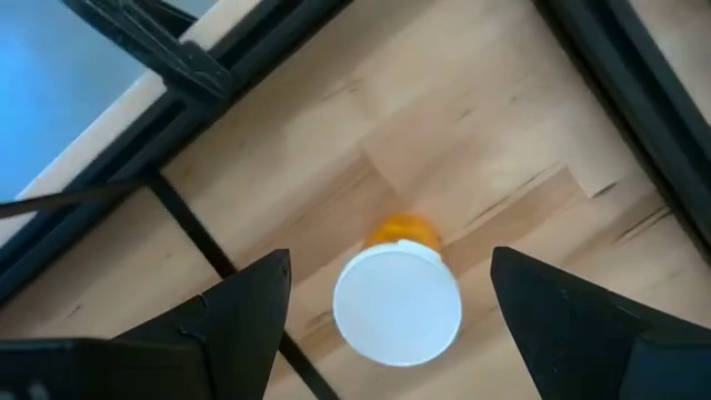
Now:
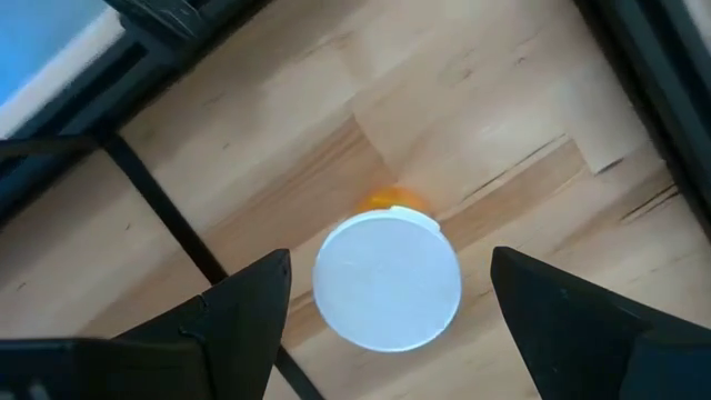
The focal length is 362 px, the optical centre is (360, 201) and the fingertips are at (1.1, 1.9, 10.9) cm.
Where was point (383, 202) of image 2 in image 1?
[394, 230]
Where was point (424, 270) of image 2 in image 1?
[428, 295]
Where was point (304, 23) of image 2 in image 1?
[320, 73]
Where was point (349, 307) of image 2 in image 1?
[364, 327]
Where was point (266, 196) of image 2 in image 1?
[290, 224]
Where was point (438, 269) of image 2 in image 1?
[440, 293]
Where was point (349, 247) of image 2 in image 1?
[364, 276]
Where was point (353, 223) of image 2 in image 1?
[367, 256]
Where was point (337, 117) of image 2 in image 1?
[351, 153]
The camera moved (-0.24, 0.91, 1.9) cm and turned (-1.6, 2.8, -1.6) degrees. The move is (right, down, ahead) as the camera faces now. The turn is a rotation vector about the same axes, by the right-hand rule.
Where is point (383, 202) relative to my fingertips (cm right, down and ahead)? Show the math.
In image 1: (394, 230)
Lens distortion: small
Corrected for the turn = (394, 230) rotated by (1.6, -2.8, 1.6) degrees = (375, 220)
Parallax in y = 220 - 202 = 18 px
Pixels from centre = 220 - 201 = 19 px
Depth = (focal length · move down - pixels from centre · move ahead) / parallax = (362 · 0.91 - 19 · 1.9) / 18 = (329.42 - 36.1) / 18 = 293.32 / 18 = 16.3 cm
Right of the camera = (x - centre x) · depth / focal length = (383 - 360) · 16.3 / 362 = 1.0 cm
Down from the camera = (y - centre y) · depth / focal length = (202 - 201) · 16.3 / 362 = 0.0 cm
Offset = (right, down, depth) - fingertips = (1.0, 0.0, 16.3) - (1.1, 1.9, 10.9) = (-0.1, -1.9, 5.4) cm
Would the fingertips close on that exact spot? no
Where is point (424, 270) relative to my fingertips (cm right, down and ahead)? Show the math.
In image 1: (428, 295)
Lens distortion: small
Corrected for the turn = (428, 295) rotated by (1.6, -2.8, 1.6) degrees = (407, 285)
Parallax in x = 407 - 424 = -17 px
Pixels from centre = 407 - 360 = 47 px
Depth = (focal length · move right - pixels from centre · move ahead) / parallax = (362 · (-0.24) - 47 · 1.9) / (-17) = (-86.88 - 89.3) / (-17) = -176.18 / (-17) = 10.4 cm
Right of the camera = (x - centre x) · depth / focal length = (424 - 360) · 10.4 / 362 = 1.8 cm
Down from the camera = (y - centre y) · depth / focal length = (270 - 201) · 10.4 / 362 = 2.0 cm
Offset = (right, down, depth) - fingertips = (1.8, 2.0, 10.4) - (1.1, 1.9, 10.9) = (0.7, 0.1, -0.5) cm
Would the fingertips close on that exact spot? yes
